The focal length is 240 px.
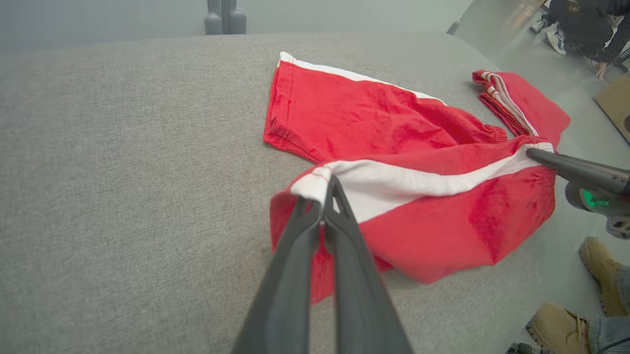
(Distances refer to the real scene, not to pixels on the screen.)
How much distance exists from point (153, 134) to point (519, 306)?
0.41 metres

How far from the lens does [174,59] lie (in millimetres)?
274

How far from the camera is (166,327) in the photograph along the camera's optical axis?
0.15 meters

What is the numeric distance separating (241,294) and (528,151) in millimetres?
303

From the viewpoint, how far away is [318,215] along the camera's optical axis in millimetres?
80

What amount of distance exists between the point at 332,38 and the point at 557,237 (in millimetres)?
438

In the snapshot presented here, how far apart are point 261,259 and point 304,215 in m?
0.12

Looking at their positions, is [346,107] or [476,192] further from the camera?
[346,107]

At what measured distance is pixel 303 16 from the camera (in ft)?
2.25

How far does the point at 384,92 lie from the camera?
0.31m

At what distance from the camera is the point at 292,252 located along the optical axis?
0.219 feet

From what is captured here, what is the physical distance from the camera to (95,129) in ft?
0.66

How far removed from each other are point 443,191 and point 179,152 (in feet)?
0.77

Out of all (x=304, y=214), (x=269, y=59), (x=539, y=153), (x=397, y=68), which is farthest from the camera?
(x=397, y=68)

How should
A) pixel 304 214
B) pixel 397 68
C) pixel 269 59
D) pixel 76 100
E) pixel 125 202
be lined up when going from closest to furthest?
pixel 304 214 < pixel 125 202 < pixel 76 100 < pixel 269 59 < pixel 397 68

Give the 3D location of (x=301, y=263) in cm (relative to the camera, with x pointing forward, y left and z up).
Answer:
(6.5, 0.4, -2.7)

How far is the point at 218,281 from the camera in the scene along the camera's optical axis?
6.57 inches

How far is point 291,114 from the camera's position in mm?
258

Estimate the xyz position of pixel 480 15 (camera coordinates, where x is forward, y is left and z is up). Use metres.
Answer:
(2.437, -1.711, 1.583)

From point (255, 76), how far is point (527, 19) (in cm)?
393.7

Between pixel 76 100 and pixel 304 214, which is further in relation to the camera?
pixel 76 100

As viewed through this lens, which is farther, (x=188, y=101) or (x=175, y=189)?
(x=188, y=101)

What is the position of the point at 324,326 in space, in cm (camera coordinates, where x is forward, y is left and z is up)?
(17.1, -0.5, -11.7)
